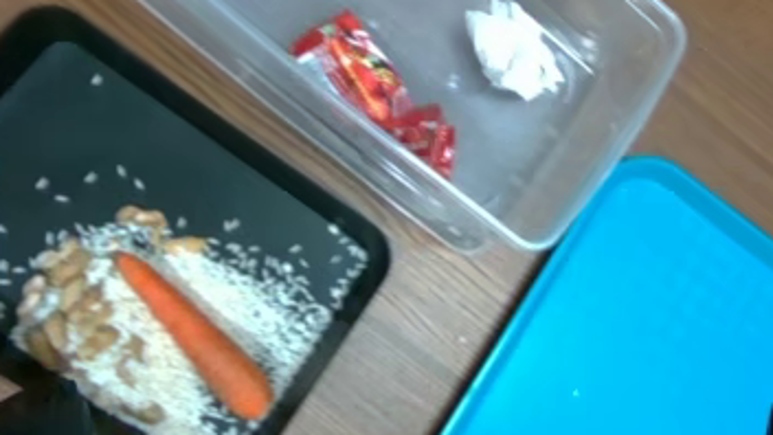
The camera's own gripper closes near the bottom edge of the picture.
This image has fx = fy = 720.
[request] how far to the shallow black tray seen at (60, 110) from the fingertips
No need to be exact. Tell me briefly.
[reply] Approximately 43 centimetres.
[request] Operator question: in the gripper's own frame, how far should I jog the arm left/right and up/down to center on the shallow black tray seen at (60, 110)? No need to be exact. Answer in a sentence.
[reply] Move the gripper 23 centimetres to the left and 9 centimetres down.
